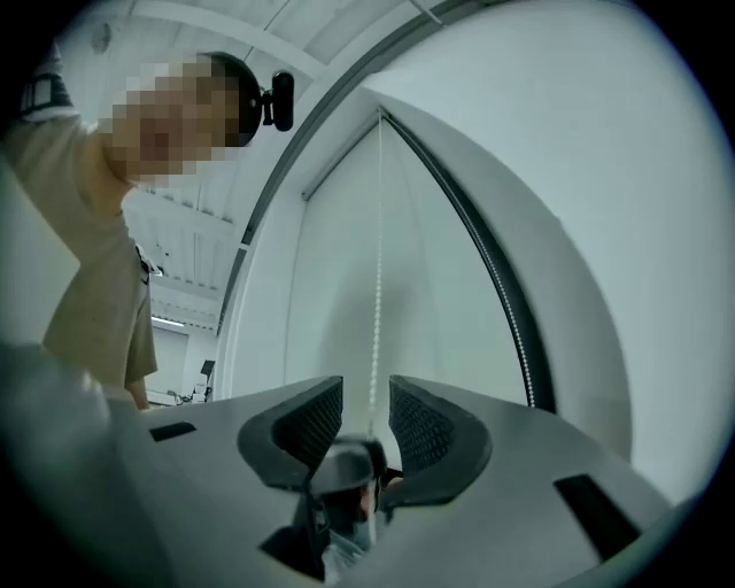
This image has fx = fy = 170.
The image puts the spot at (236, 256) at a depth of 1858 millimetres.
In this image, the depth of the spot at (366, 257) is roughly 455 millimetres.
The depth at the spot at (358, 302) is 424 millimetres.
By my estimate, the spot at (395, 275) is 364 millimetres from the camera.
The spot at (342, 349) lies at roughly 414 millimetres from the camera.
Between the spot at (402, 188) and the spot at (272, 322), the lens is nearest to the spot at (402, 188).
